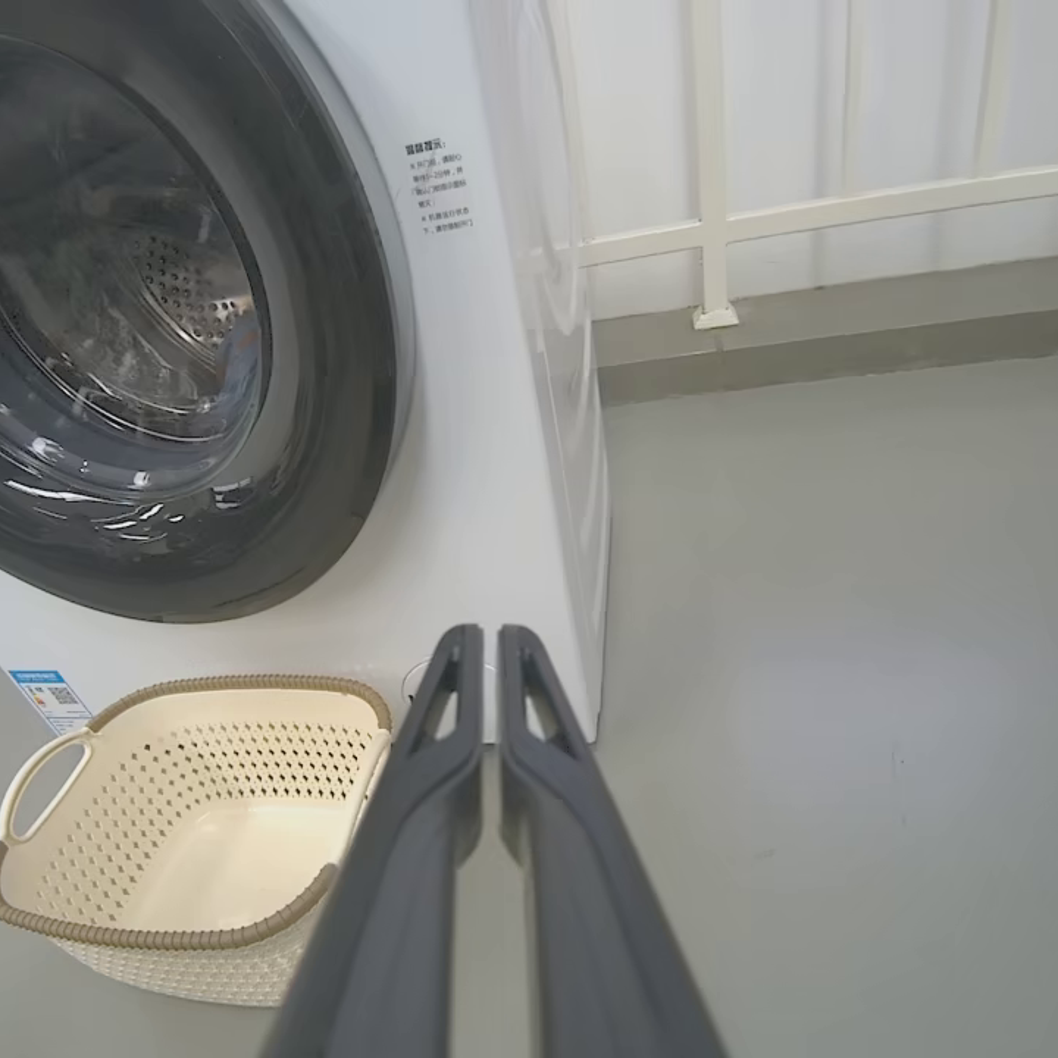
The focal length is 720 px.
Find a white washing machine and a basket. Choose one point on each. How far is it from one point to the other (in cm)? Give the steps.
White washing machine: pixel (132, 450), depth ~ 57.1 cm
Basket: pixel (171, 869), depth ~ 62.1 cm
Gap across the image ~ 36.0 cm
Depth gap = 62.1 - 57.1 = 5.0 cm
Distance = sqrt(gap across the image**2 + depth gap**2) = sqrt(36.0**2 + 5.0**2) = 36.3 cm
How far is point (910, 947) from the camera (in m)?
0.44
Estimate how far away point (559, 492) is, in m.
0.50
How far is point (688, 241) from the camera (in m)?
1.14
